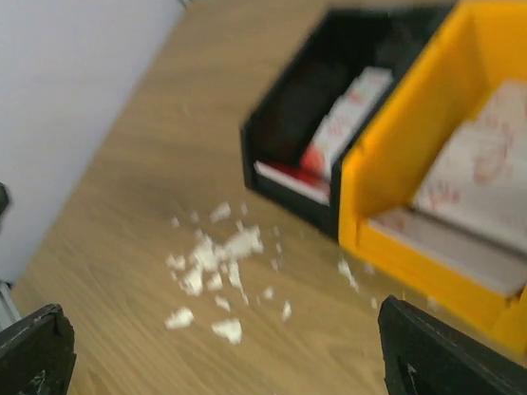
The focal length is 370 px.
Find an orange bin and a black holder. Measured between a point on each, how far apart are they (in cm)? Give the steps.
Orange bin: at (477, 49), depth ~ 25.2 cm
Black holder: at (352, 40), depth ~ 34.0 cm
Offset across the image ~ 7.0 cm
Depth offset = 34.0 - 25.2 = 8.8 cm
Distance = sqrt(offset across the image**2 + depth offset**2) = sqrt(7.0**2 + 8.8**2) = 11.2 cm
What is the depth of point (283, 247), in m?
0.338
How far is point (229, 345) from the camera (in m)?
0.325
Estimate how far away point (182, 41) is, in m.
0.722
